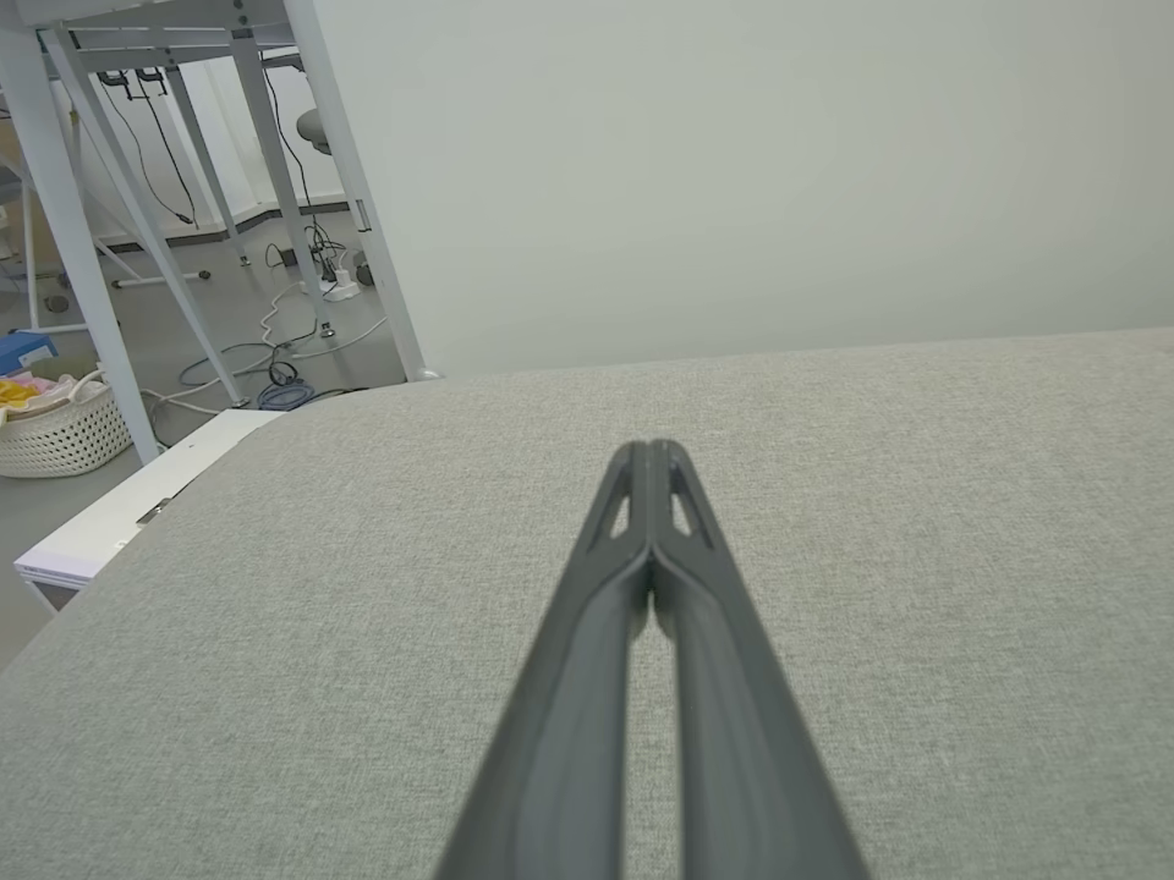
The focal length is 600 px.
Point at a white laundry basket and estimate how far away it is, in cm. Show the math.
Pixel: (47, 428)
Opposite edges: (37, 413), (68, 474)
Span in pixels = sqrt((68 - 37)^2 + (474 - 413)^2) = 68 px
True span: about 12.9 cm
Distance from the camera = focal length * true span / span in pixels = 600 * 12.9 / 68 = 113.8 cm
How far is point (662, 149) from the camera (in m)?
0.597
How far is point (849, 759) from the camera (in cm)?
19.6
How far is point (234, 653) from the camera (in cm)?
26.6
